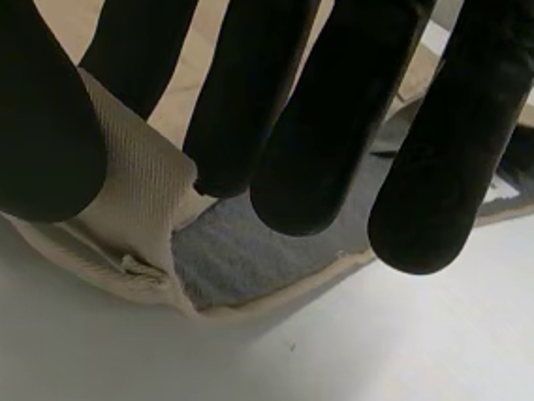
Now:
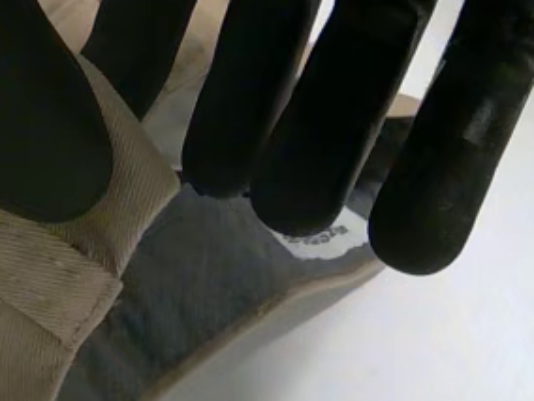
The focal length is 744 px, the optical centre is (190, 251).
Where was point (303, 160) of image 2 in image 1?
moved
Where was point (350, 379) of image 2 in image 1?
out of view
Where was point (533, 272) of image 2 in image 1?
out of view
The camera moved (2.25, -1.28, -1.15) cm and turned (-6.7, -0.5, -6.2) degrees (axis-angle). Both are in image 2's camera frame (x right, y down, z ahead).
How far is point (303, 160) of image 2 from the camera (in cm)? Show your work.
Match in image 1: it moved, so can't triangulate
Depth by eye: about 12.2 cm
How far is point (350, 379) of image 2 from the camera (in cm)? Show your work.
Match in image 1: out of view, so can't triangulate
Depth by eye: about 22.3 cm
